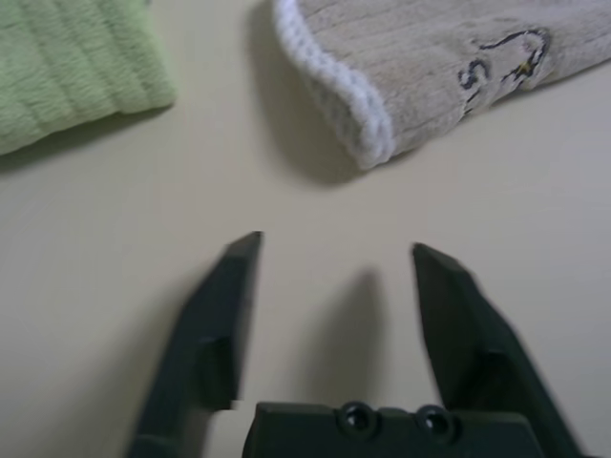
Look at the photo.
The scene depth at point <127, 25> is 148 millimetres.
From the small dark embroidered logo seen at <495, 56> to point <581, 427> it is 134 millimetres.
The distance from point <127, 25> to point <297, 181> is 91 millimetres.
Point <202, 245> sits 146 millimetres from the camera.
